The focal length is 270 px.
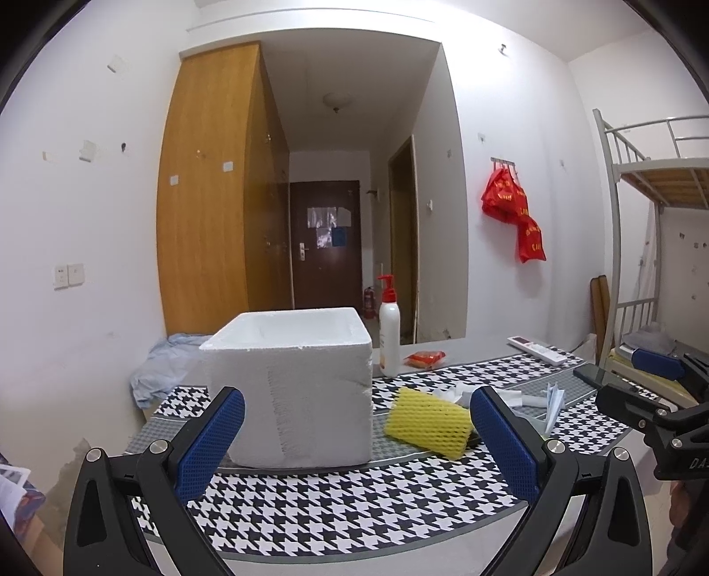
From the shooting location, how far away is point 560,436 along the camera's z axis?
0.907 feet

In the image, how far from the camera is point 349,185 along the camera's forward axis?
3.76 m

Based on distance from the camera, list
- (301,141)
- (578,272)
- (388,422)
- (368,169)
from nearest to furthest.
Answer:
(388,422)
(578,272)
(301,141)
(368,169)

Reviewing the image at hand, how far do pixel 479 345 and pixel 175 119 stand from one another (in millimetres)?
2007

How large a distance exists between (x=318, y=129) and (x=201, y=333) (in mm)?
2795

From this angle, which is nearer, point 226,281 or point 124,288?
point 124,288

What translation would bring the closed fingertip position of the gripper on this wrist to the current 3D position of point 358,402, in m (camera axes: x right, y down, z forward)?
(0.002, 0.063, 0.140)

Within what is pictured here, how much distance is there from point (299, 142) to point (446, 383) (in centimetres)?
376.5

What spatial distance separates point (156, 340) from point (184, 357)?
0.29 meters

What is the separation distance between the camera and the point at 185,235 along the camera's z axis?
130.9cm

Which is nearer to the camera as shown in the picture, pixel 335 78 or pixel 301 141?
pixel 335 78

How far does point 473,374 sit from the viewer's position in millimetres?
513

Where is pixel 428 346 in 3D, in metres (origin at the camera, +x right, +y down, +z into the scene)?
(0.184, 0.099, 0.681)

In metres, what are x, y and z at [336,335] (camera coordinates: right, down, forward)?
(-0.030, 0.041, 0.407)

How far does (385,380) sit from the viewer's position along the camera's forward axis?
20.39 inches

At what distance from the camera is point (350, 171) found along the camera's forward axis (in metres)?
3.73

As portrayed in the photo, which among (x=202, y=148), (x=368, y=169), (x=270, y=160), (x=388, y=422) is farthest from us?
(x=368, y=169)

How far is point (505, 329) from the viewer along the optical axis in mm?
1596

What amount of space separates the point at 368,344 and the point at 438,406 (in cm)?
13.7

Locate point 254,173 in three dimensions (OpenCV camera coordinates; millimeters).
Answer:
(-666, -878, 1527)

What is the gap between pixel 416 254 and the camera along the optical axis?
90.87 inches

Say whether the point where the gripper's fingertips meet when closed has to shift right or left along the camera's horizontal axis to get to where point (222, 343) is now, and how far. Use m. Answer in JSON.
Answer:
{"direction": "left", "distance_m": 0.140}

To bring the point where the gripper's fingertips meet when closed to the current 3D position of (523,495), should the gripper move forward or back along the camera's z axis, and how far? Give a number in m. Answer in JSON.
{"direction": "back", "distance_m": 0.073}

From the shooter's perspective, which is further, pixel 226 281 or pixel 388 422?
pixel 226 281

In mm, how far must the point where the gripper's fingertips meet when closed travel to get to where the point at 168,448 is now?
91

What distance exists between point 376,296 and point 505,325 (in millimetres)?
2370

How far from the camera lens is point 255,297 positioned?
163.8cm
